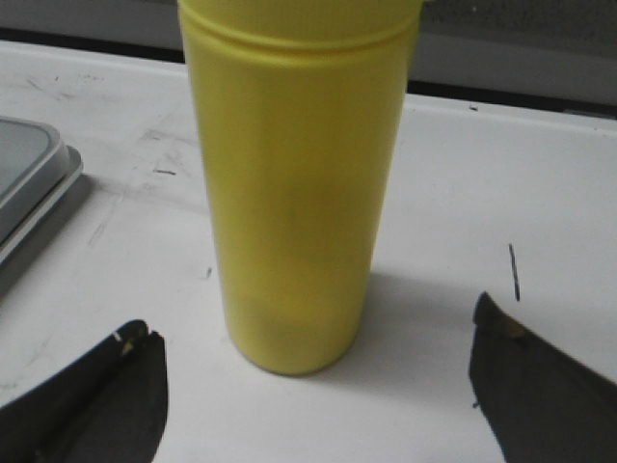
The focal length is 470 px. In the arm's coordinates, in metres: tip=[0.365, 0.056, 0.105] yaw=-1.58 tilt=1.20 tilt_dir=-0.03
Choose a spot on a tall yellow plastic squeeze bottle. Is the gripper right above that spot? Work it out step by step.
Tall yellow plastic squeeze bottle: pixel (299, 81)
Spot straight below the gripper: below the image
Offset right in the image ≈ -0.005 m
Offset up in the image ≈ 0.040 m
Image right, in the arm's axes = (cos(yaw), sin(yaw)) = (cos(-1.58), sin(-1.58)) = (-0.009, -1.000)
Image up, in the arm's axes = (-sin(yaw), cos(yaw)) = (1.000, -0.009)
Move = offset right · image right + offset up · image up = -0.005 · (-0.009, -1.000) + 0.040 · (1.000, -0.009) = (0.040, 0.005) m
Goal = tip + move = (0.365, 0.056) + (0.040, 0.005) = (0.405, 0.061) m
Length of the move = √(0.040² + 0.005²) = 0.040 m
Lined up (within 0.02 m)? 0.040 ≥ 0.02, so no
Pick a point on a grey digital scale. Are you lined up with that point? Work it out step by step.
Grey digital scale: pixel (40, 168)
Spot straight below the gripper: below the image
Offset right in the image ≈ -0.135 m
Offset up in the image ≈ 0.132 m
Image right, in the arm's axes = (cos(yaw), sin(yaw)) = (cos(-1.58), sin(-1.58)) = (-0.009, -1.000)
Image up, in the arm's axes = (-sin(yaw), cos(yaw)) = (1.000, -0.009)
Move = offset right · image right + offset up · image up = -0.135 · (-0.009, -1.000) + 0.132 · (1.000, -0.009) = (0.133, 0.134) m
Goal = tip + move = (0.365, 0.056) + (0.133, 0.134) = (0.498, 0.190) m
Length of the move = √(0.133² + 0.134²) = 0.189 m
Lined up (within 0.02 m)? 0.189 ≥ 0.02, so no
